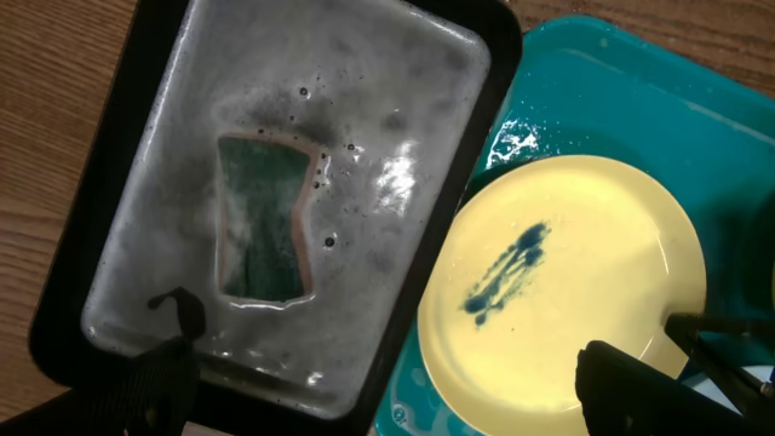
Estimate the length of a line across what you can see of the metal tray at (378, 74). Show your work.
Actual size: about 20.2 cm
Edges: (98, 132), (440, 245)
Apparent size = sqrt((440 - 98)^2 + (245 - 132)^2) = 360 px
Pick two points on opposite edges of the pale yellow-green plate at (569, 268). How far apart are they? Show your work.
Actual size: about 19.4 cm
Edges: (430, 376), (685, 215)
Apparent size = sqrt((685 - 430)^2 + (376 - 215)^2) = 302 px
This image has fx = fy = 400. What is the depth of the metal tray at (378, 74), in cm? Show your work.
Distance = focal length * actual size / apparent size = 400 * 20.2 / 360 = 22.4 cm
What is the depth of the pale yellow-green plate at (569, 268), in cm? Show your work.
Distance = focal length * actual size / apparent size = 400 * 19.4 / 302 = 25.7 cm
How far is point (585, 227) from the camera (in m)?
0.259
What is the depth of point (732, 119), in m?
0.263
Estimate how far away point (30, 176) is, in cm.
23.4
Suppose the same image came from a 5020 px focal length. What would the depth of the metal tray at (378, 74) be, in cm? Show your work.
Distance = focal length * actual size / apparent size = 5020 * 20.2 / 360 = 281.7 cm
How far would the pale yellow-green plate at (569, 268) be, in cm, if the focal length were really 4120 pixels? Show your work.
Distance = focal length * actual size / apparent size = 4120 * 19.4 / 302 = 264.7 cm
